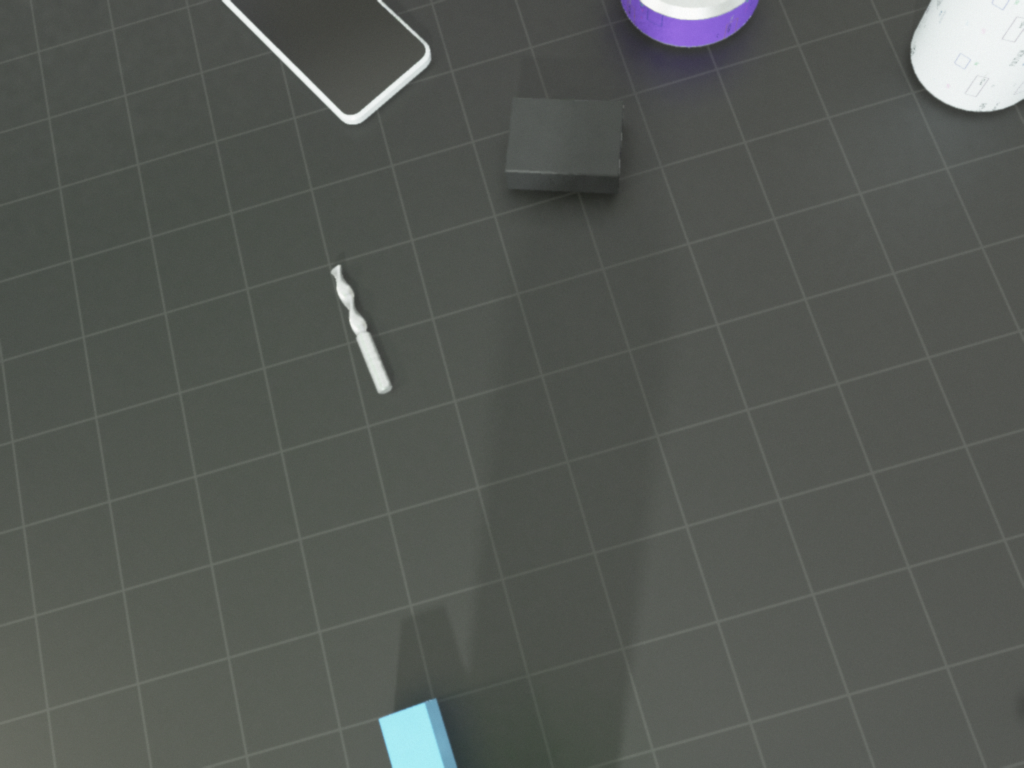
[INFO] range to the point at <332, 6>: 589 mm
[INFO] deeper object, the point at <65, 56> vs the point at <663, 679>: the point at <65, 56>
[INFO] camera-to-point at <989, 57> distance: 492 mm
[INFO] the point at <322, 48> depth estimate: 582 mm
[INFO] spatial distance the point at <65, 56> to the point at <332, 6>: 179 mm
[INFO] camera range to the point at <297, 60>: 582 mm
[INFO] the point at <297, 60>–the point at <663, 679> distance: 421 mm
